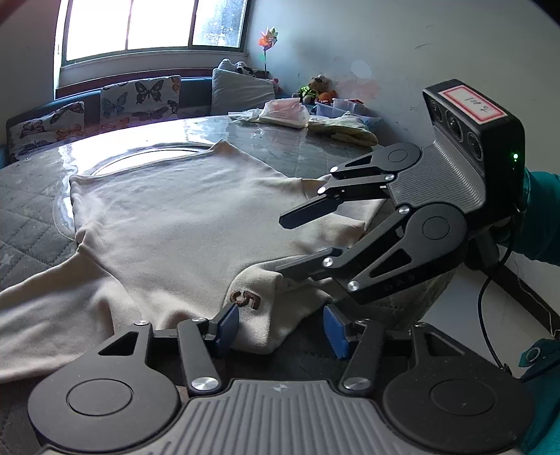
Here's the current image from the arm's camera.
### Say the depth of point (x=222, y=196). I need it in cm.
30.9 cm

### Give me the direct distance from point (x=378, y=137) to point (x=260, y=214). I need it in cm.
184.4 cm

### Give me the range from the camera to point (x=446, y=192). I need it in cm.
14.5 cm

